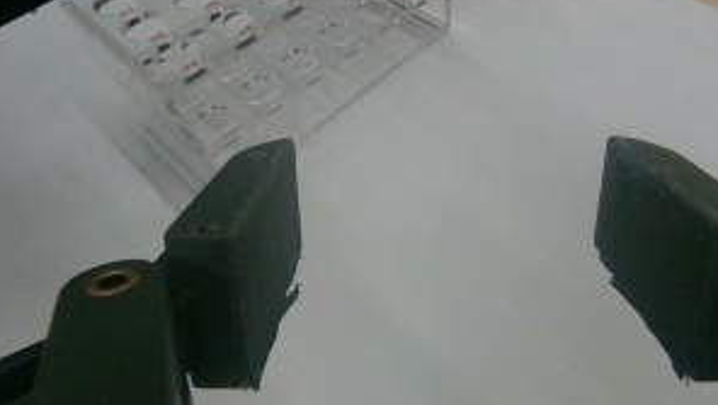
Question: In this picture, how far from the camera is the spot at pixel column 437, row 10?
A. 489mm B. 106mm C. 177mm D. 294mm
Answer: D

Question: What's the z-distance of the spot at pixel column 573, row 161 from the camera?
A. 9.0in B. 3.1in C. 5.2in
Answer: A

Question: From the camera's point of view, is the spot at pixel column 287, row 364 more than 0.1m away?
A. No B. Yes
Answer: B

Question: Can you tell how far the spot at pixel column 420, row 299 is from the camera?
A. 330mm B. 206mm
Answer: B

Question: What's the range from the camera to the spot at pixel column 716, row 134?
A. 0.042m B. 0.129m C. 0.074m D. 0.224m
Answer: D

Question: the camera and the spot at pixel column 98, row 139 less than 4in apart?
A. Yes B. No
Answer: B

